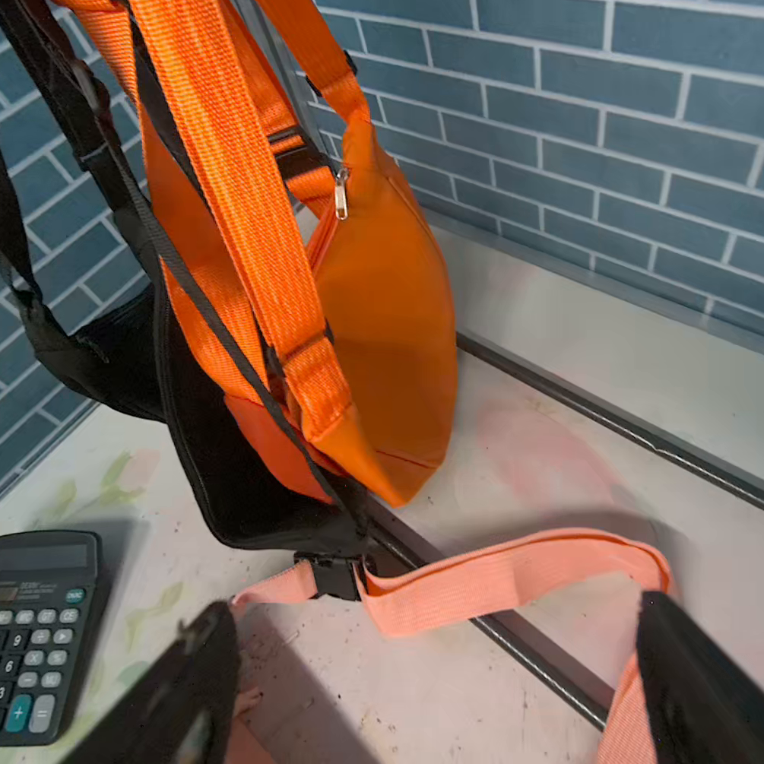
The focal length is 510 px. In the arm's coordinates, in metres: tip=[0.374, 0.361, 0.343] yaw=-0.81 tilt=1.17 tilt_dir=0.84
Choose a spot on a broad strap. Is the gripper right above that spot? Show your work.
Broad strap: pixel (484, 581)
Spot straight below the gripper: (516, 742)
Offset right in the picture: about -0.011 m
Offset up in the picture: about 0.084 m
Picture right, in the arm's axes = (cos(yaw), sin(yaw)) = (cos(-0.81), sin(-0.81)) = (0.689, -0.724)
Picture up, in the arm's axes = (-sin(yaw), cos(yaw)) = (0.724, 0.689)
Move = offset right * picture right + offset up * picture up = -0.011 * (0.689, -0.724) + 0.084 * (0.724, 0.689) = (0.053, 0.066) m
New position = tip + move = (0.374, 0.361) + (0.053, 0.066) = (0.427, 0.427) m
Length of the move = sqrt(0.053^2 + 0.066^2) = 0.085 m
Lined up (within 0.02 m)? 0.085 >= 0.02, so no
